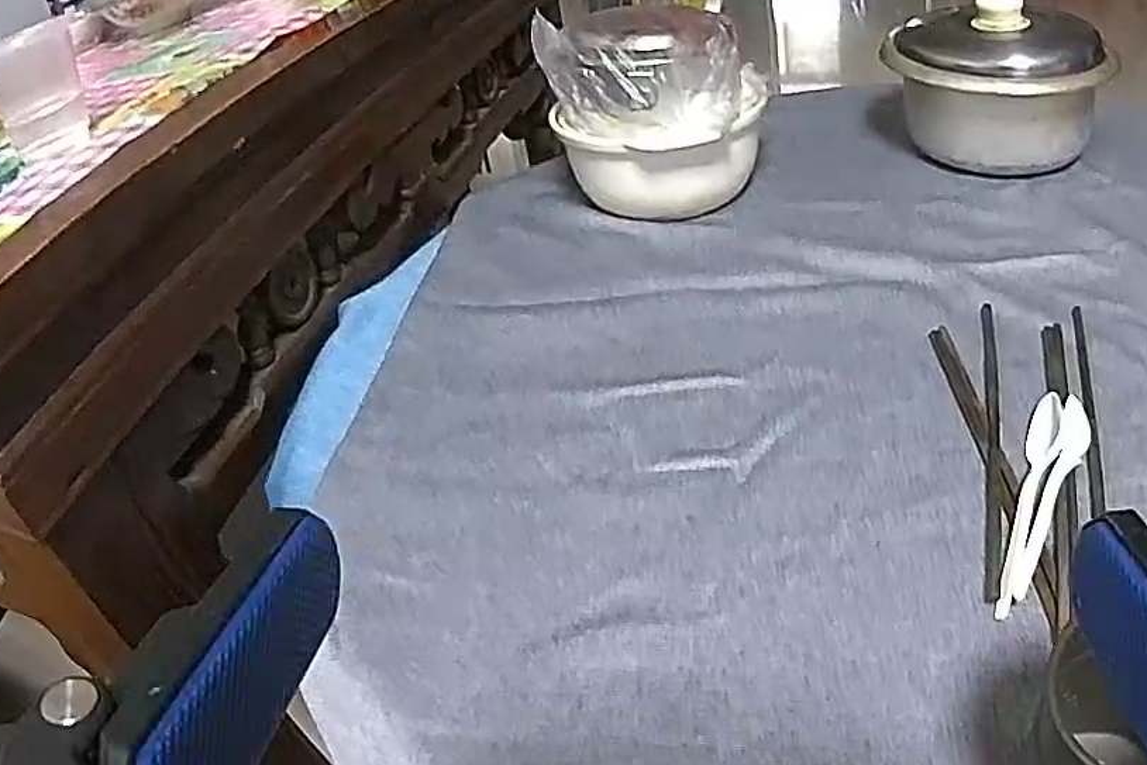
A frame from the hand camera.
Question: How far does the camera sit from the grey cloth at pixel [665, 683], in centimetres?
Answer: Its depth is about 34.8 cm.

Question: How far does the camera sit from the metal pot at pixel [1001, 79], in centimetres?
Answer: Its depth is about 67.0 cm.

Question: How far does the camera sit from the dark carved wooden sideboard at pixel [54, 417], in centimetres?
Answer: Its depth is about 33.3 cm.

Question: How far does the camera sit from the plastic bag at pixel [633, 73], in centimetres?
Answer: Its depth is about 64.8 cm.

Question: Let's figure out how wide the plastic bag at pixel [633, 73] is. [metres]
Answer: Close to 0.155 m.

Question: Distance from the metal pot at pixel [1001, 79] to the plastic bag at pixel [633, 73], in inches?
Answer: 11.8 in

